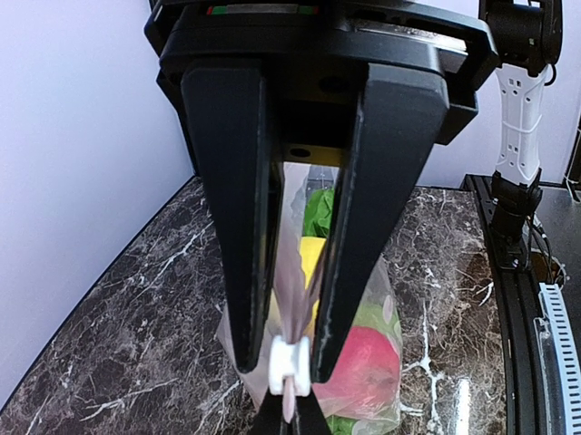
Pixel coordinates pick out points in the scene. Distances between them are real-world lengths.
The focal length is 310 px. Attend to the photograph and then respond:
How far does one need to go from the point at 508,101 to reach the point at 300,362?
0.414m

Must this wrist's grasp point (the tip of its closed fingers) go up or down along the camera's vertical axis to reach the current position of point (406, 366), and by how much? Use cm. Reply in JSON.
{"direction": "down", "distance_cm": 13.1}

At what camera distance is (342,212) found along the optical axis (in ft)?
0.223

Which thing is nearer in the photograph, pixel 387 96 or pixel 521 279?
pixel 387 96

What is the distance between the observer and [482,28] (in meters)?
0.062

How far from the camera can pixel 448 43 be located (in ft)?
0.213

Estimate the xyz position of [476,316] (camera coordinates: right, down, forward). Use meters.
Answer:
(0.276, 0.140, 0.371)

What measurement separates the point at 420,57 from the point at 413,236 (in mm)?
513

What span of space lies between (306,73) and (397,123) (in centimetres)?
2.4

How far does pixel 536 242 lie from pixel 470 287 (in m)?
0.183

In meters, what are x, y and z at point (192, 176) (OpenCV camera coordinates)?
(-0.264, -0.124, 0.877)

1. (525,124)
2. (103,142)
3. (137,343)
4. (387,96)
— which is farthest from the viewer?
(103,142)

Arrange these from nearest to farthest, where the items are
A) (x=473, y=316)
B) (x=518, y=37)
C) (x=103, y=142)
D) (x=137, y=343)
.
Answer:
(x=518, y=37), (x=473, y=316), (x=137, y=343), (x=103, y=142)

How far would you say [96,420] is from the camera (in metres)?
0.314

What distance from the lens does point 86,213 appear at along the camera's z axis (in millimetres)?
544

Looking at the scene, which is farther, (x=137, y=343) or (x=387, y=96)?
(x=137, y=343)

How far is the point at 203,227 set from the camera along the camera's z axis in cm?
63.5

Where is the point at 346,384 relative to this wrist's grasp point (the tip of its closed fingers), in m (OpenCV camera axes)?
(0.041, 0.060, 0.098)

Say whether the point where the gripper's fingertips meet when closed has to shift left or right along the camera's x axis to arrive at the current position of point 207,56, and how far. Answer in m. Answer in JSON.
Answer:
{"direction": "left", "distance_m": 0.020}

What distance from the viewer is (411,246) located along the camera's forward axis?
1.657 feet

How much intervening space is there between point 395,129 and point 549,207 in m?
0.710

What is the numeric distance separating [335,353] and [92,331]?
1.730ft

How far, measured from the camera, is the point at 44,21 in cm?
36.9

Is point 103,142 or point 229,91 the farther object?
point 103,142

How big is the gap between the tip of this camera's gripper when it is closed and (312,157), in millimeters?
76

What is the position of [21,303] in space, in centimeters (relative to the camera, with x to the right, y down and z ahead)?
(-46.0, 14.8, 39.9)

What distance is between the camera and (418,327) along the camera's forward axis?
38.1cm
